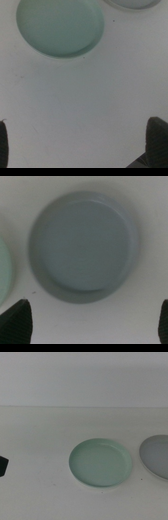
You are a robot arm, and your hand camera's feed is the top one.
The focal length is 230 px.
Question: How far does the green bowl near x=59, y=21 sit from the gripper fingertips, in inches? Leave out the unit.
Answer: 15.7

